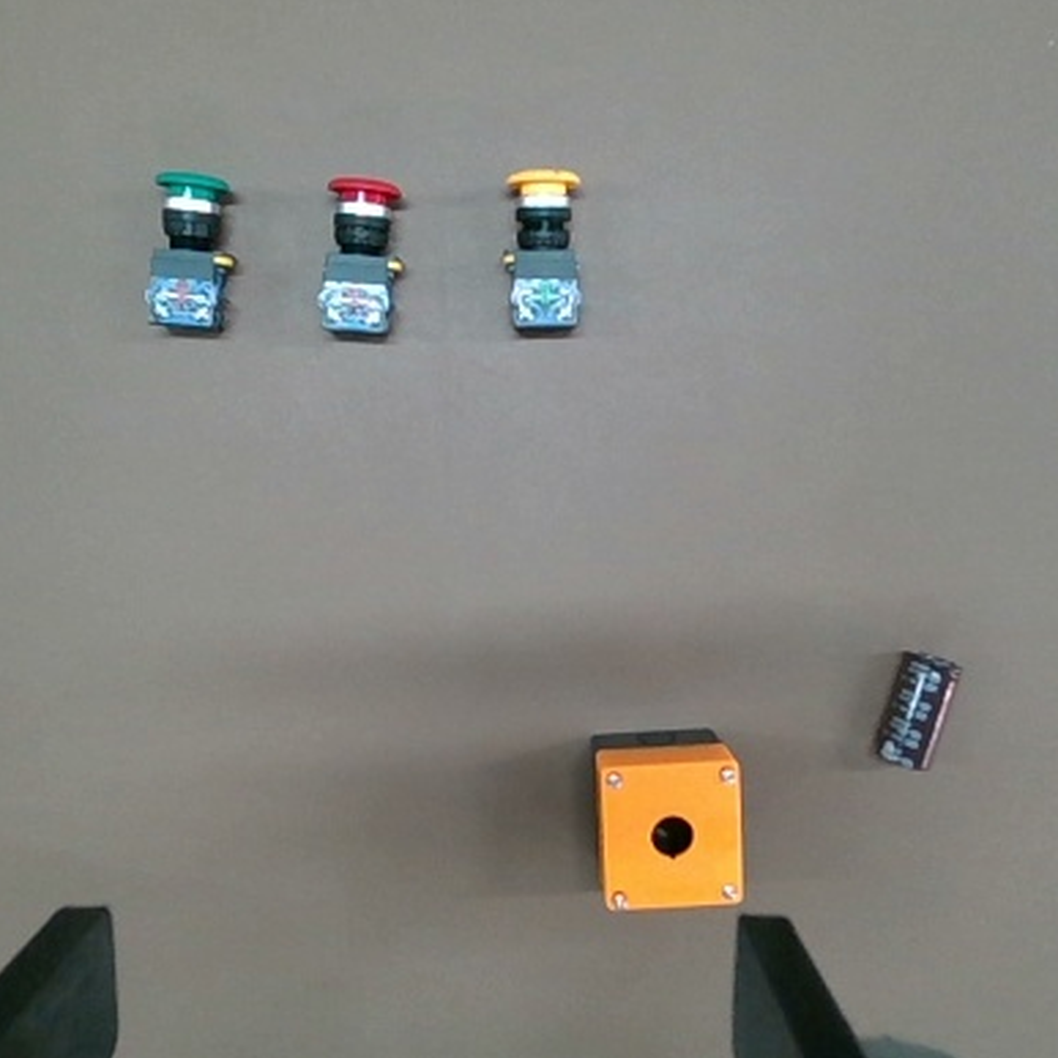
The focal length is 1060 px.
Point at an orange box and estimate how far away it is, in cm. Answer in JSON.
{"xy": [665, 783], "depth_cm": 54.9}
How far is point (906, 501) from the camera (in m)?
0.594
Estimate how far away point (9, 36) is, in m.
0.560
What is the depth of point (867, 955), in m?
0.627
